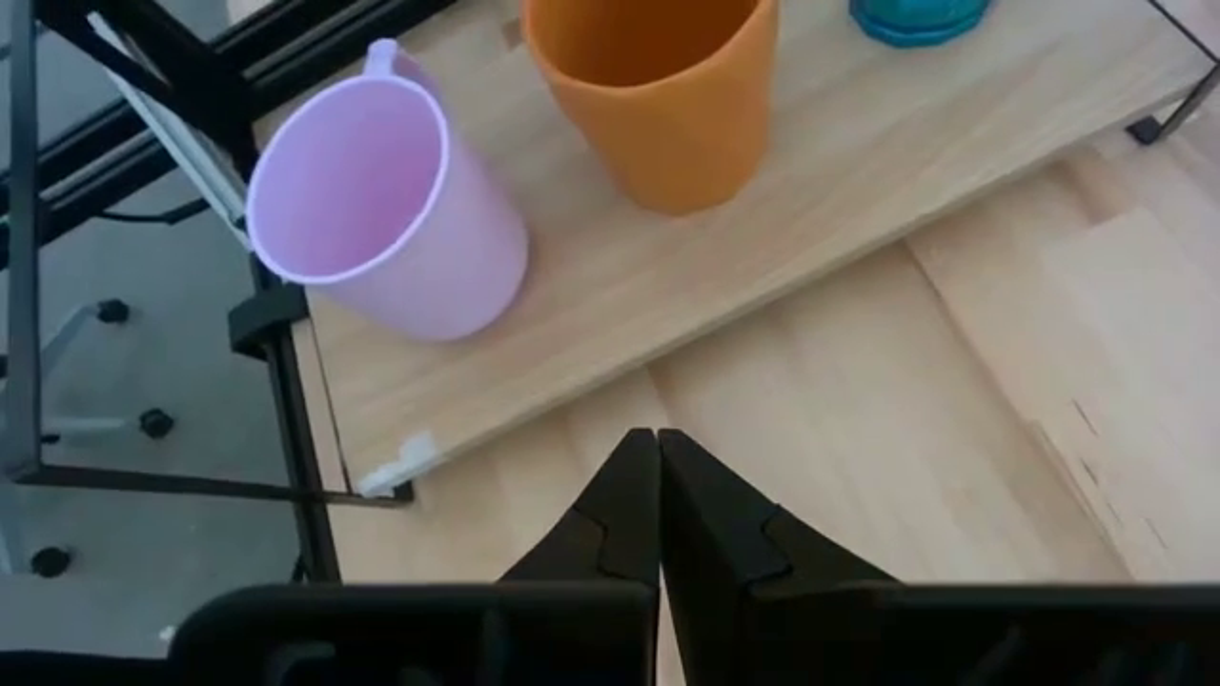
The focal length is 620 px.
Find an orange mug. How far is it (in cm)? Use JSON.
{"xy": [683, 84], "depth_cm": 18.8}
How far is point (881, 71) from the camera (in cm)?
27.5
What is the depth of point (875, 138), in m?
0.267
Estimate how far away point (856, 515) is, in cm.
26.7
